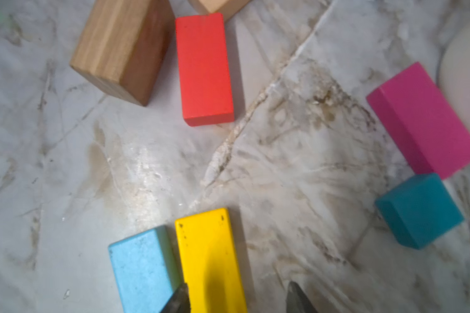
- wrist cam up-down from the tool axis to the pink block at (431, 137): 5.3 cm up
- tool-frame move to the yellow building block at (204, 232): 1.9 cm to the left, 1.1 cm up and 2.7 cm forward
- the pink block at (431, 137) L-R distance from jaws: 10.6 cm to the right
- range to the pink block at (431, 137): 11.6 cm
